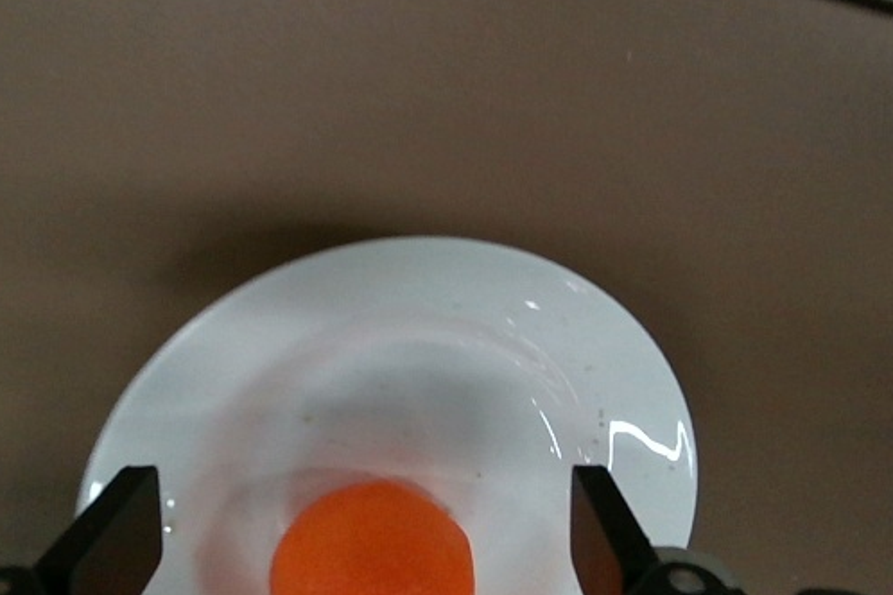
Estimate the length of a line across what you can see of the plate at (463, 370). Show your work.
True size ≈ 21.3 cm
Opposite edges: (99, 439), (693, 439)
Apparent size = 693 − 99 = 594 px
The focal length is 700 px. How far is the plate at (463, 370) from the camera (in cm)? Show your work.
Depth = focal length × true size ÷ apparent size = 700 × 21.3 ÷ 594 = 25.1 cm
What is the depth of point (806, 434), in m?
0.31
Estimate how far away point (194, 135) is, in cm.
23.3
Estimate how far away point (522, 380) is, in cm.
27.1
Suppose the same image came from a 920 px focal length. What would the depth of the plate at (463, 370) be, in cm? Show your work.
Depth = focal length × true size ÷ apparent size = 920 × 21.3 ÷ 594 = 33.0 cm
